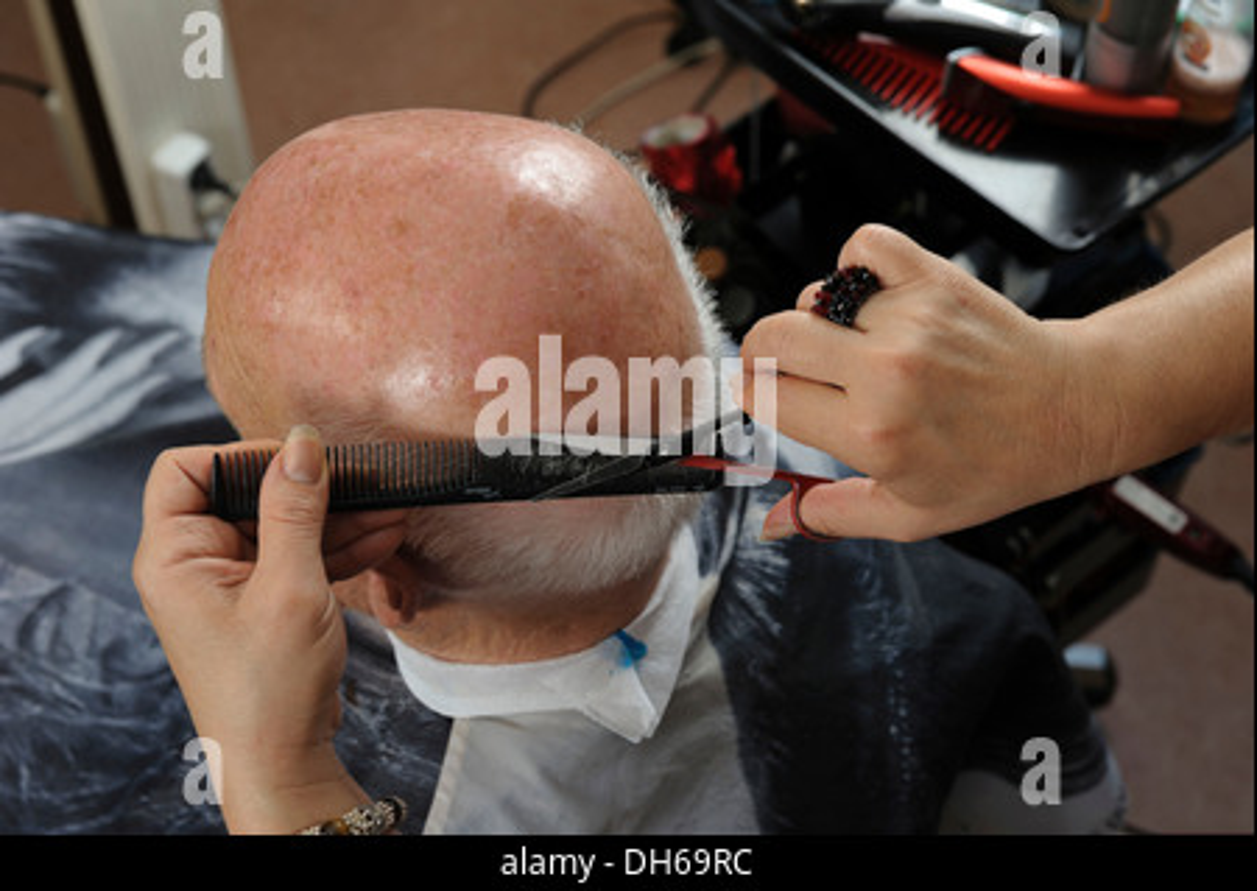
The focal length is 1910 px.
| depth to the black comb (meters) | 0.676 |
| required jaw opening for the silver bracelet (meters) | 0.011 |
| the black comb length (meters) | 0.180 |
